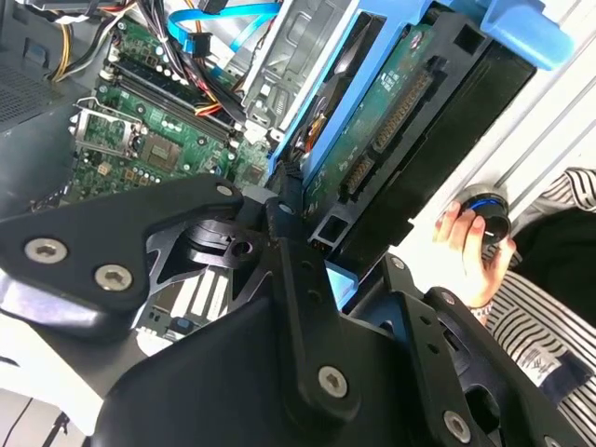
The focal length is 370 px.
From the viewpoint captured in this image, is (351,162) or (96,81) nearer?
(351,162)

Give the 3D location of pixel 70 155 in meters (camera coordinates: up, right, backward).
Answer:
(0.080, -0.275, -0.445)

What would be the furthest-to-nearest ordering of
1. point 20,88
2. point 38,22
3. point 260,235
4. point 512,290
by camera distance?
point 512,290 > point 38,22 > point 20,88 > point 260,235

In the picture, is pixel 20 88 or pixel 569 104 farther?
pixel 569 104

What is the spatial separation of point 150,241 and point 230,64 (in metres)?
0.359

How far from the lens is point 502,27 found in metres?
0.090

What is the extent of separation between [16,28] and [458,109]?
471mm

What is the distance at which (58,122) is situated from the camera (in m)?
0.375

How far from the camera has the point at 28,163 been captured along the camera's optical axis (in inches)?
14.15

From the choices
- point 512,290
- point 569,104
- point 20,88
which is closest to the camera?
point 20,88

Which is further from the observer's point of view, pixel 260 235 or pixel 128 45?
pixel 128 45

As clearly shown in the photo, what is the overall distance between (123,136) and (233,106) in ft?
0.548

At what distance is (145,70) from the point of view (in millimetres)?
390

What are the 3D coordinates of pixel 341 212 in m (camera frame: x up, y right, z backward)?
(0.003, 0.015, -0.123)

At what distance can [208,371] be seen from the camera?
0.202ft

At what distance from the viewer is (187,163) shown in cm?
44.9

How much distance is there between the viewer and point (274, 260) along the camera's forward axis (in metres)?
0.093

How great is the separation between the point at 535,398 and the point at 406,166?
7.0 cm

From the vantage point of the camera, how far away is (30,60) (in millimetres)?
397

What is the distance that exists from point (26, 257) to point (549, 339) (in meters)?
0.765

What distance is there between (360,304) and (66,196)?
48.1 centimetres

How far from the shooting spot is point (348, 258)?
0.431ft

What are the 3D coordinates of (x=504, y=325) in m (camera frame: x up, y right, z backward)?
(-0.191, 0.384, -0.676)
